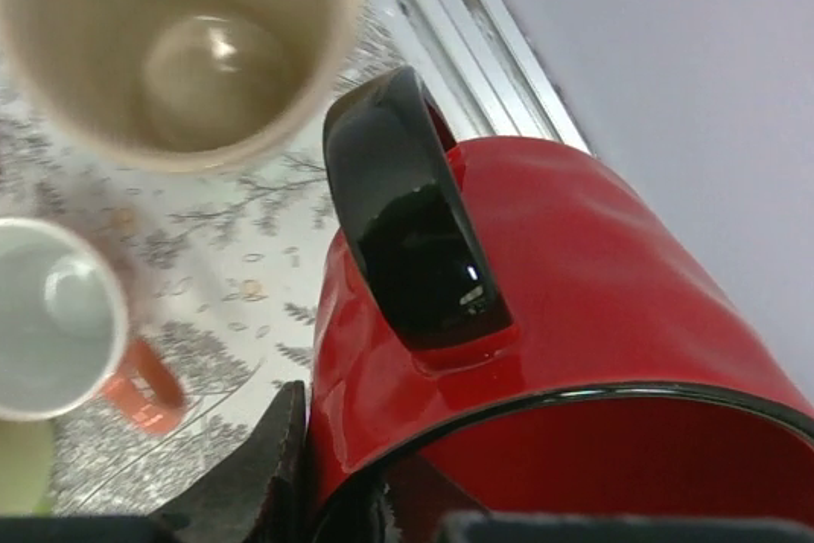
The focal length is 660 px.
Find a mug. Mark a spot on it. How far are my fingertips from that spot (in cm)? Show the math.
Where the fingertips would meet: pixel (329, 400), depth: about 14.9 cm
Mug: pixel (29, 342), depth: about 25.8 cm
Ahead = object depth - fingertip depth = 25.8 - 14.9 = 10.9 cm
Right of the fingertips: about -11.9 cm
Down from the fingertips: about -0.9 cm
Total distance = sqrt(ahead^2 + right^2 + down^2) = sqrt(10.9^2 + (-11.9)^2 + (-0.9)^2) = 16.2 cm
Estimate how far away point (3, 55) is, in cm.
15.7
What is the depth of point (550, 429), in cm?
15.1
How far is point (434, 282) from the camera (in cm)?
8.9
